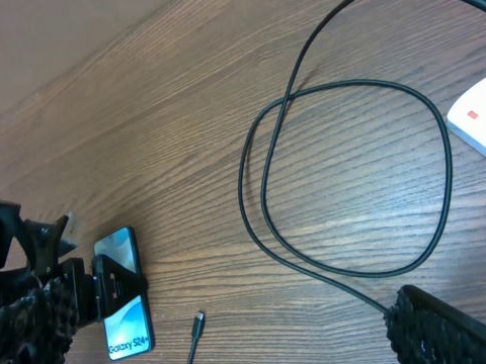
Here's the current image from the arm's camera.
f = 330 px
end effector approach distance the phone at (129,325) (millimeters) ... 218
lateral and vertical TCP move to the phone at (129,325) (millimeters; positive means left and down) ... (134, 257)
